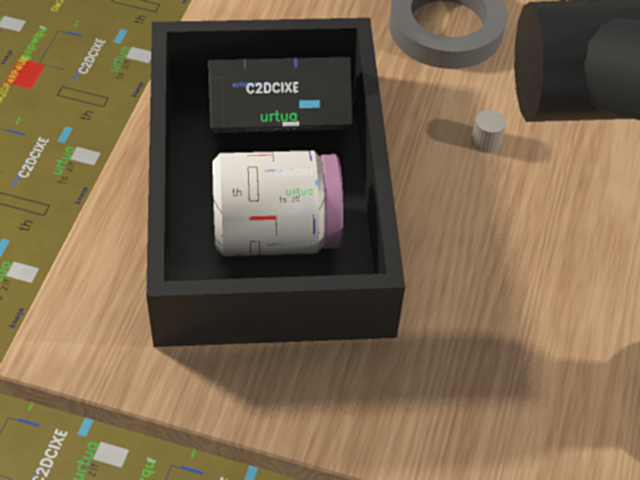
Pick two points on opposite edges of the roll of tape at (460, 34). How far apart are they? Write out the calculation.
Actual size ≈ 10.9 cm
Edge pixels: (391, 34), (503, 34)
Apparent size = 503 − 391 = 112 px
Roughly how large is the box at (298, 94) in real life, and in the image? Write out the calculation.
Actual size ≈ 12.2 cm
Edge pixels: (210, 96), (351, 93)
Apparent size = √((351 − 210)² + (96 − 93)²) = 141 px
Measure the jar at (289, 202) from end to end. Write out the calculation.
Actual size ≈ 10.5 cm
Edge pixels: (214, 205), (342, 201)
Apparent size = √((342 − 214)² + (205 − 201)²) = 128 px
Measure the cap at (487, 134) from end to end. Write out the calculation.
Actual size ≈ 3.9 cm
Edge pixels: (484, 152), (493, 110)
Apparent size = √((493 − 484)² + (152 − 110)²) = 43 px
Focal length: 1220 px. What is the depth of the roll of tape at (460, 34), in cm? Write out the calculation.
Distance from the camera = focal length × actual size / apparent size = 1220 × 10.9 / 112 = 118.7 cm
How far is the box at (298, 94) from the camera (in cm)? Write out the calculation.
Distance from the camera = focal length × actual size / apparent size = 1220 × 12.2 / 141 = 105.6 cm
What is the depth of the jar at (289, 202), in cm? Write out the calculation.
Distance from the camera = focal length × actual size / apparent size = 1220 × 10.5 / 128 = 100.1 cm
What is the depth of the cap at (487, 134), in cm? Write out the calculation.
Distance from the camera = focal length × actual size / apparent size = 1220 × 3.9 / 43 = 110.7 cm
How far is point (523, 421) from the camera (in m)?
0.97
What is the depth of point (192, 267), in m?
1.04
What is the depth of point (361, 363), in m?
0.99
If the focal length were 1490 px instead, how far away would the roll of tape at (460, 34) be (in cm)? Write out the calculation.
Distance from the camera = focal length × actual size / apparent size = 1490 × 10.9 / 112 = 145.0 cm
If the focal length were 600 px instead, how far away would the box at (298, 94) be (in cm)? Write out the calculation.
Distance from the camera = focal length × actual size / apparent size = 600 × 12.2 / 141 = 51.9 cm
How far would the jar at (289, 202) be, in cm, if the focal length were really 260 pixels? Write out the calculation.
Distance from the camera = focal length × actual size / apparent size = 260 × 10.5 / 128 = 21.3 cm
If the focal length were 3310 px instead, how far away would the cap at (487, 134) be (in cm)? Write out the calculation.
Distance from the camera = focal length × actual size / apparent size = 3310 × 3.9 / 43 = 300.2 cm
